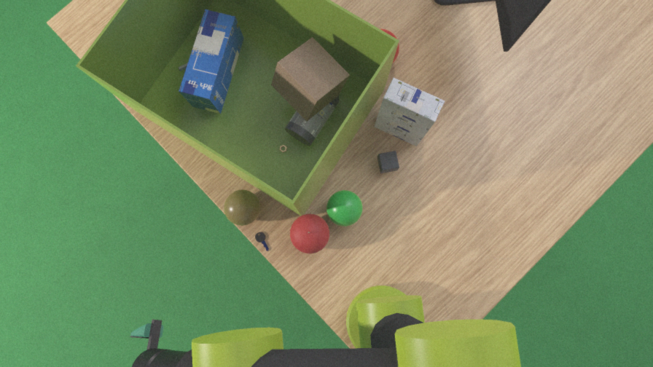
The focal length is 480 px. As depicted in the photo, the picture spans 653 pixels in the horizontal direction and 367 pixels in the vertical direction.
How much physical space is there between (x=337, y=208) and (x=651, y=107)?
655 millimetres

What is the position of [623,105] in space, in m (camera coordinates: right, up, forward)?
(0.584, 0.153, 0.949)

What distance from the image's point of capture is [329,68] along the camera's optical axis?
0.823 meters

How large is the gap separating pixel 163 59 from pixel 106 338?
1102 millimetres

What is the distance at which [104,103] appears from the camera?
174.8cm

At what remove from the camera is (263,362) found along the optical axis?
48.7cm

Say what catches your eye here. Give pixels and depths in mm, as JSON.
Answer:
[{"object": "cube", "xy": [388, 162], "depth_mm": 904}, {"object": "ball", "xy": [242, 207], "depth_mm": 861}, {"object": "box", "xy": [407, 112], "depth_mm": 788}]

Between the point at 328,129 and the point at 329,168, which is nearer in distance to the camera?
the point at 329,168

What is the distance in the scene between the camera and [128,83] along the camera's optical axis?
886mm

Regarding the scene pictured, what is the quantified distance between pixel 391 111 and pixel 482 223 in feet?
0.945

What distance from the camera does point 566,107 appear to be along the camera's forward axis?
0.950 m

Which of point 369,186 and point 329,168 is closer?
point 329,168

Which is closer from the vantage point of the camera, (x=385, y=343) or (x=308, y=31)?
(x=385, y=343)

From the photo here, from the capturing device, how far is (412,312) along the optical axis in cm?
68.7

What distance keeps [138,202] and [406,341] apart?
1490mm

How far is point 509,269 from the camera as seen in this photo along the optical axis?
0.903 metres

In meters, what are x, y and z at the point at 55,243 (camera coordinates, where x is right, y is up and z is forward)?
(-0.938, -0.208, 1.671)

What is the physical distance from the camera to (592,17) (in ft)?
3.210
